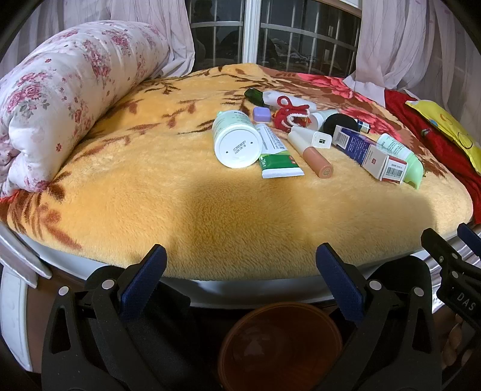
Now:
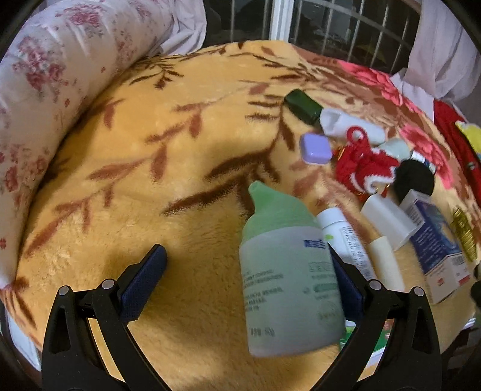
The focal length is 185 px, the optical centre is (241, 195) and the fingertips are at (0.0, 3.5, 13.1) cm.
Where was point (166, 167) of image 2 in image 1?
[175, 124]
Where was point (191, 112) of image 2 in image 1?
[189, 103]
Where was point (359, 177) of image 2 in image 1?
[285, 119]
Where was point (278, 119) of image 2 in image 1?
[240, 104]
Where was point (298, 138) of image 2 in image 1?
[252, 112]
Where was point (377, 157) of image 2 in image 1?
[296, 107]
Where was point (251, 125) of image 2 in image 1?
[223, 107]
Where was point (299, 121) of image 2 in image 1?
[254, 105]
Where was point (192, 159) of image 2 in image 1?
[190, 120]
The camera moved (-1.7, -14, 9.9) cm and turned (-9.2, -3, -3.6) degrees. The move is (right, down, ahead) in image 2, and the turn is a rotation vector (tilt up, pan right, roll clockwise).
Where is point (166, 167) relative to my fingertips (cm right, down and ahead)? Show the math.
Same point in image 1: (175, 124)
Lens distortion: too large to triangulate
Estimated depth ≈ 15.8 cm
Right of the camera ≈ -6.9 cm
Down from the camera ≈ -2.5 cm
Offset = (right, down, depth) − fingertips = (-6.9, -2.5, 15.8) − (0.0, 3.5, 13.1) = (-6.9, -6.0, 2.7) cm
Would the fingertips close on that exact spot? no
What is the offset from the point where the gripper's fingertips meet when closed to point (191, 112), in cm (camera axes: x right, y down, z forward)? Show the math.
Same point in image 1: (189, 103)
Lens distortion: too large to triangulate
Estimated depth ≈ 19.9 cm
Right of the camera ≈ -6.0 cm
Down from the camera ≈ -9.8 cm
Offset = (right, down, depth) − fingertips = (-6.0, -9.8, 19.9) − (0.0, 3.5, 13.1) = (-6.0, -13.3, 6.8) cm
Would the fingertips close on that exact spot? no
